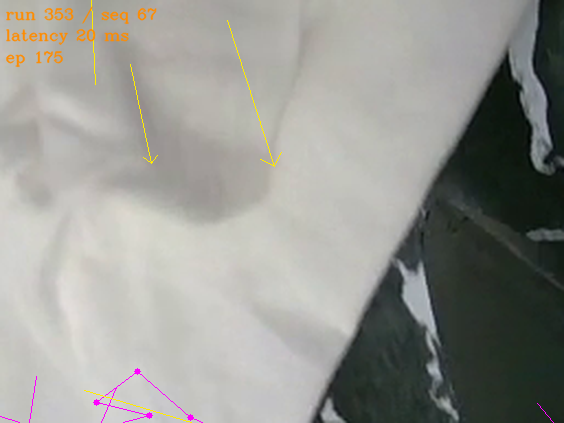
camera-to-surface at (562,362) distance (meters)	0.101
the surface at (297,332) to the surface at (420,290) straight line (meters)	0.037
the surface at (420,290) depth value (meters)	0.252
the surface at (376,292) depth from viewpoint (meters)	0.253
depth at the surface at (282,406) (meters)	0.264
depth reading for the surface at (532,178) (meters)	0.234
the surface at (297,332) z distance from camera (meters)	0.255
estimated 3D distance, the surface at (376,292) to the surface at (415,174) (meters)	0.041
